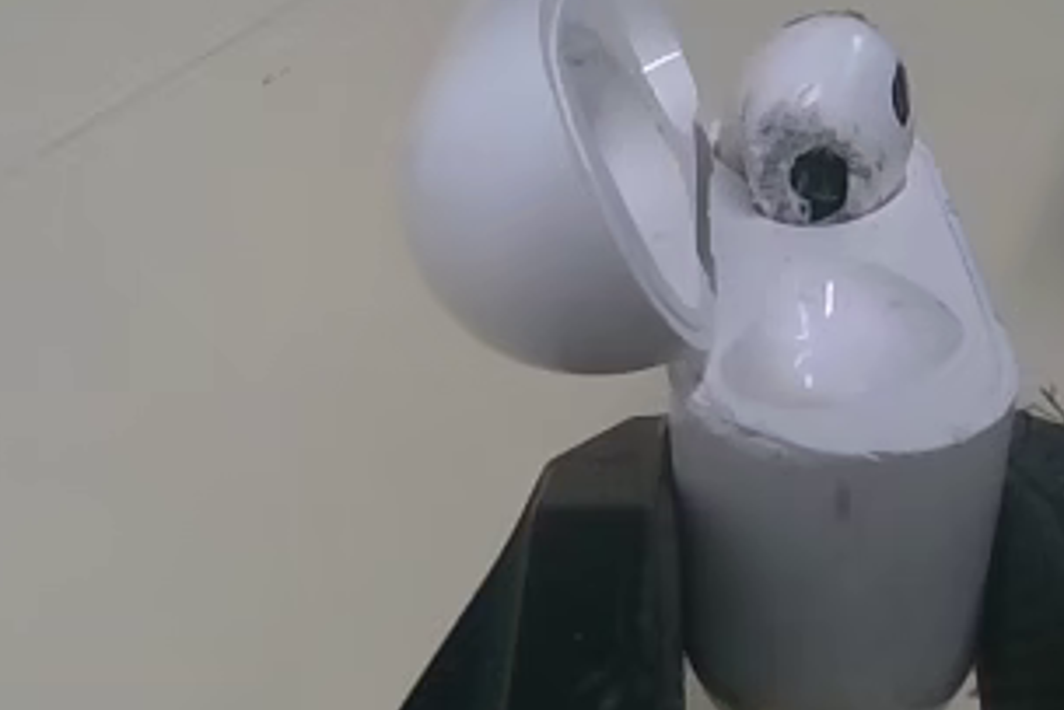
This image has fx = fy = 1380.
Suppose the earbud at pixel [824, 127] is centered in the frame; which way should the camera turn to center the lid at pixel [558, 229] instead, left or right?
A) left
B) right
A
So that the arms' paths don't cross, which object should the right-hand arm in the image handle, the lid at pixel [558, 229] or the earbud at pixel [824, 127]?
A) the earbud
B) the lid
A
